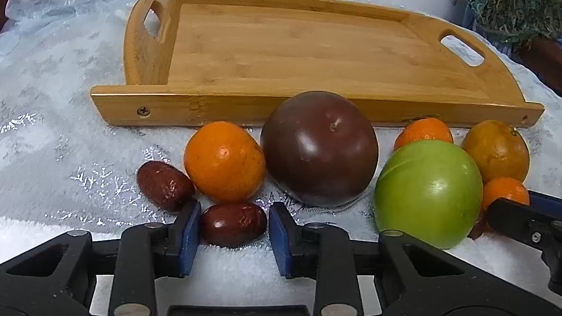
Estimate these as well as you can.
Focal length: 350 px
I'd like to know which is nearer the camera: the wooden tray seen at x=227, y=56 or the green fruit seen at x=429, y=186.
The green fruit
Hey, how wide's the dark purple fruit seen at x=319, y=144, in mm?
61 millimeters
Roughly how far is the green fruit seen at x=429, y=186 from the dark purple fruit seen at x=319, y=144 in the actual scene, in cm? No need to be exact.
6 centimeters
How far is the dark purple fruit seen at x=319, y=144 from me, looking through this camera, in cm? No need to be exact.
16 centimeters
